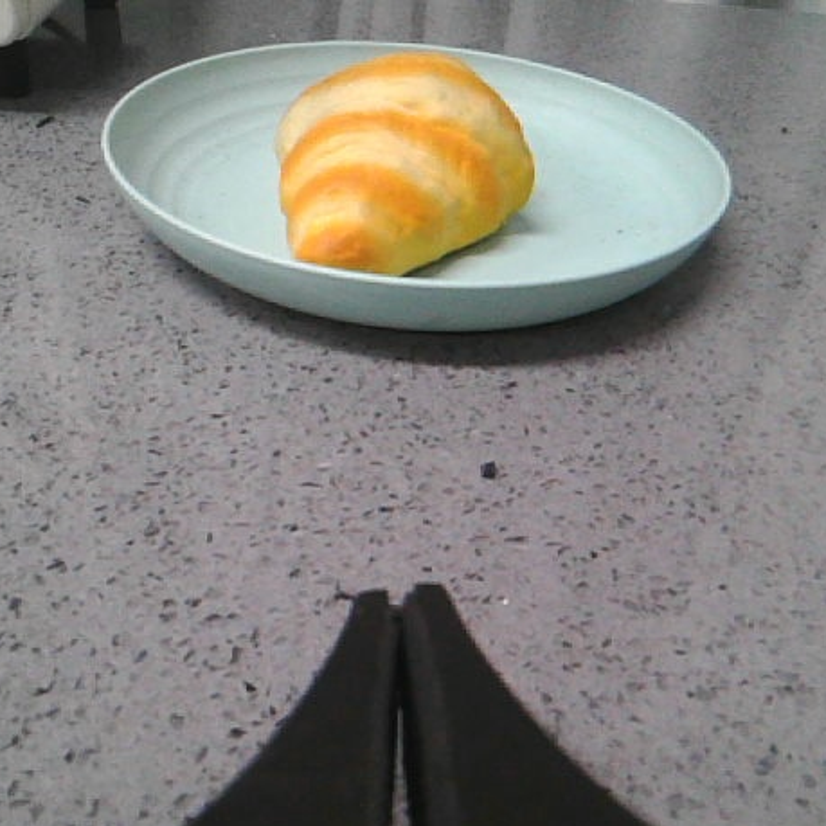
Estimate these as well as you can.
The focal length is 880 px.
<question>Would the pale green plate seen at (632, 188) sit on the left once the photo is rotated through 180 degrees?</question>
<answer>yes</answer>
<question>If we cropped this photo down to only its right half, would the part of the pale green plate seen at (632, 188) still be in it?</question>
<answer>yes</answer>
